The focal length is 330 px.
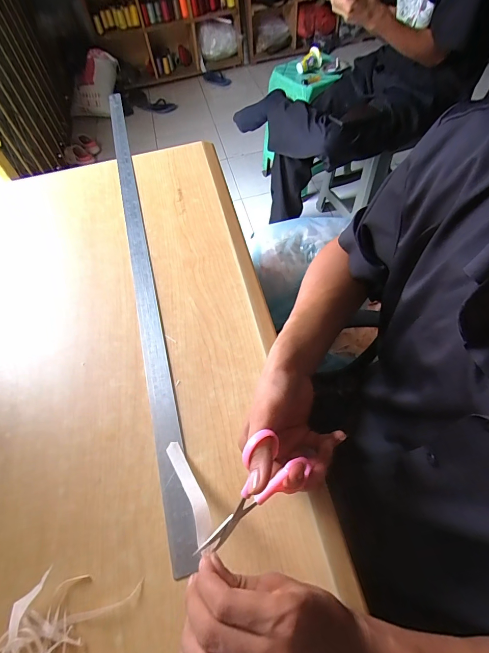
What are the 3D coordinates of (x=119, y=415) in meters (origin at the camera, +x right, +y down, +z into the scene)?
(-0.143, 0.102, 0.379)

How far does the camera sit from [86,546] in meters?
0.31

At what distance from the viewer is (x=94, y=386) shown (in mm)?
402

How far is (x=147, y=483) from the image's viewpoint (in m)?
0.34

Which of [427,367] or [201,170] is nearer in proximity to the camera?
[427,367]

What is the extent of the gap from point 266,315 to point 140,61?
98.27 inches

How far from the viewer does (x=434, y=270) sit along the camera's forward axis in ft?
0.85

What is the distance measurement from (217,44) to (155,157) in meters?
2.24

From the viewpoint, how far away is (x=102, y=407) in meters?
0.39

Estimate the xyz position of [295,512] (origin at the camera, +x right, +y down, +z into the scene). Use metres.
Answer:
(0.049, 0.179, 0.317)

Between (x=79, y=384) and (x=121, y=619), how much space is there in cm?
23.9

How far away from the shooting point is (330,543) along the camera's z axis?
0.30 metres

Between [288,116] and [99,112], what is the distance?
1.63 metres

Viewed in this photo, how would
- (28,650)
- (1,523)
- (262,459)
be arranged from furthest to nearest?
(1,523), (28,650), (262,459)

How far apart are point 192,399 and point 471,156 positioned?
0.34 m

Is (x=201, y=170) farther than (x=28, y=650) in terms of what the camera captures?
Yes

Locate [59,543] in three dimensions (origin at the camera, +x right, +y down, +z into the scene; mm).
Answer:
(-177, 208, 315)

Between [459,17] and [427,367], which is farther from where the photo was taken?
[459,17]

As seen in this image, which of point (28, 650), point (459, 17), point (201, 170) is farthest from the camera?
point (459, 17)

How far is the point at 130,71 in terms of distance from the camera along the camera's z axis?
83.32 inches

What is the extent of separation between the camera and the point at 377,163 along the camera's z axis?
3.703 ft

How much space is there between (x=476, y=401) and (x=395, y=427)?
15.8cm

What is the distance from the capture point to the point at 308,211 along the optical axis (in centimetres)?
163.5
